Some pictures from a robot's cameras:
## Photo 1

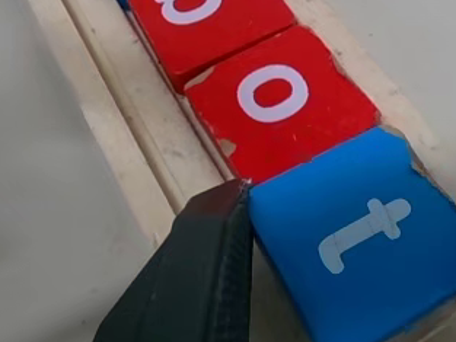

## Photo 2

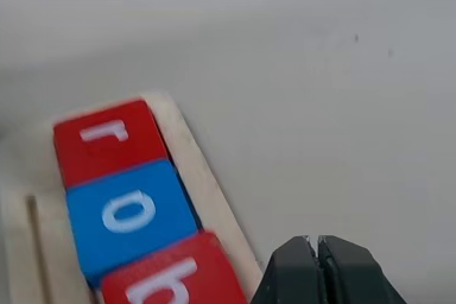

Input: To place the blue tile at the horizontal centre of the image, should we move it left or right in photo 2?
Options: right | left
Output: right
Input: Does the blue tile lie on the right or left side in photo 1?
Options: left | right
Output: right
